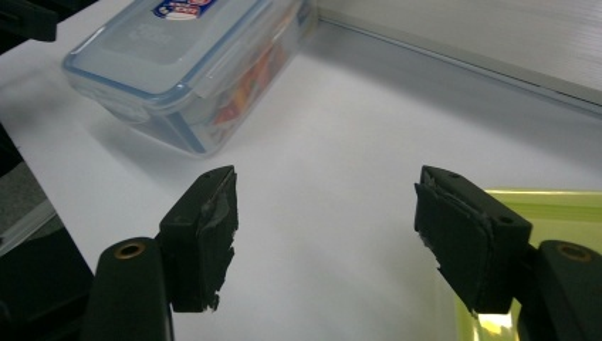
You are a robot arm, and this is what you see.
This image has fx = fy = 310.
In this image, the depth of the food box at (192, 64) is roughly 18.6 centimetres.
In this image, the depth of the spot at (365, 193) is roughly 19.6 centimetres.
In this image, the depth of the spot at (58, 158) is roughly 26.5 centimetres.
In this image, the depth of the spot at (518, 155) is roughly 19.1 centimetres.
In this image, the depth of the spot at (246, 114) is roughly 24.8 centimetres.
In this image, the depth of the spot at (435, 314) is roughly 15.4 centimetres.
